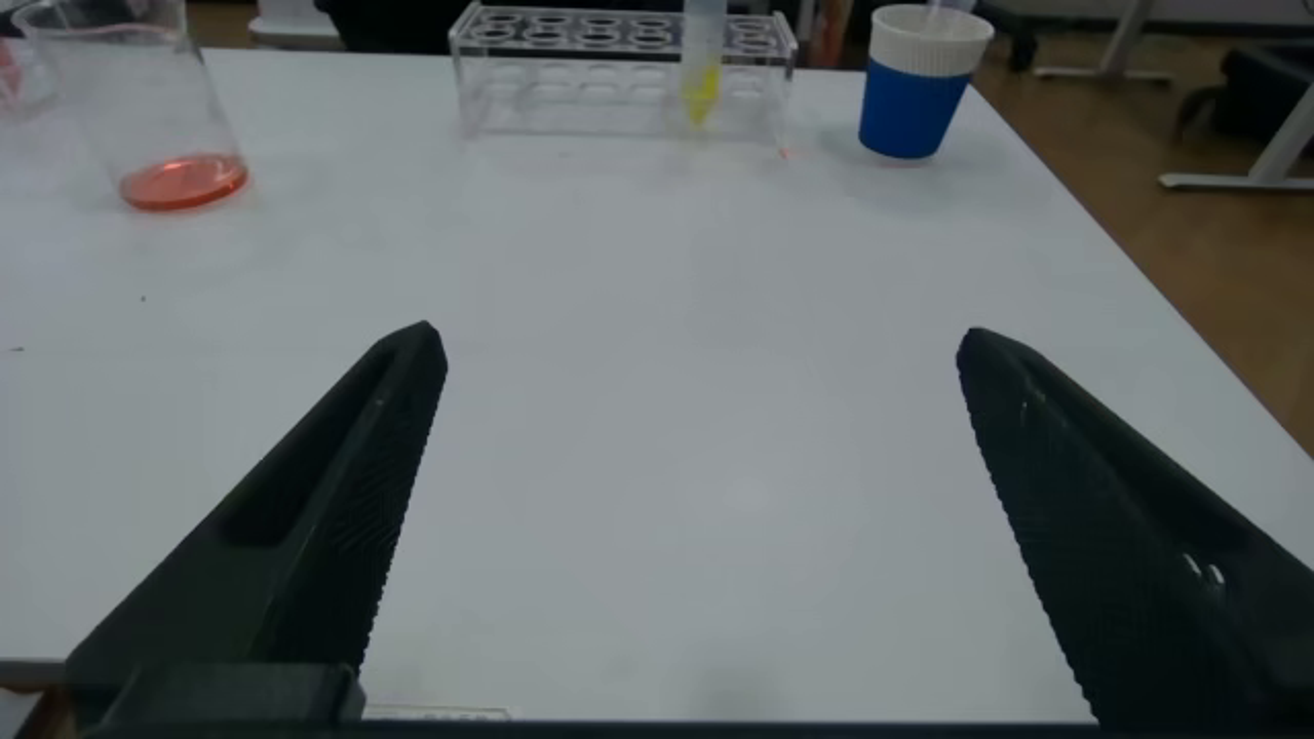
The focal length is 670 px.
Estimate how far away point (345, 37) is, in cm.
124.2
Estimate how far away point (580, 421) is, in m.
0.299
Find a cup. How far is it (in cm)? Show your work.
Location: (929, 40)
Edge pixels: (868, 76), (964, 88)
Apparent size = sqrt((964 - 868)^2 + (88 - 76)^2) = 97 px
Real size ≈ 6.3 cm
Distance = focal length * real size / apparent size = 670 * 6.3 / 97 = 43.5 cm
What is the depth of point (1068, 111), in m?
2.422
